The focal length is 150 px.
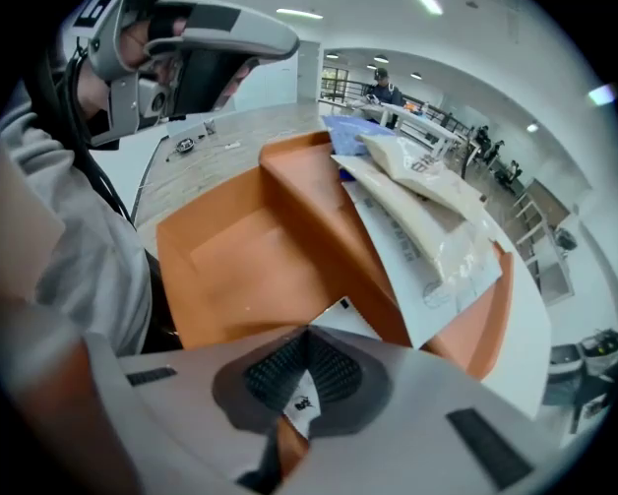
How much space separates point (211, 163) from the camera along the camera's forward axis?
1.627m

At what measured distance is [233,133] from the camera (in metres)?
2.202

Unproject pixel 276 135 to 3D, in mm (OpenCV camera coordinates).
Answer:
(-544, -1859, 2113)

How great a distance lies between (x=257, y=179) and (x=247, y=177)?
0.012 m

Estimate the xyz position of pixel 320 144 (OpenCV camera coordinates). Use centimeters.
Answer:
(1.3, -11.9, 15.2)

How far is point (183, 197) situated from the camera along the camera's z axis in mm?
1295

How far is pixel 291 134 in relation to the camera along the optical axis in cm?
215.5

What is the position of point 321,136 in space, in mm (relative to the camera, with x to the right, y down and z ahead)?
(14, -129, 150)

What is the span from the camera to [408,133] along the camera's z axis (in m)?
2.874

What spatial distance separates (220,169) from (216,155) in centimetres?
48.9

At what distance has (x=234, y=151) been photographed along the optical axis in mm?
1795

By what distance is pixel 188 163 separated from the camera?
167.3 cm

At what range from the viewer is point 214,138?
7.001 ft

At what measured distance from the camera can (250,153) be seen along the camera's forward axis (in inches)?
69.14
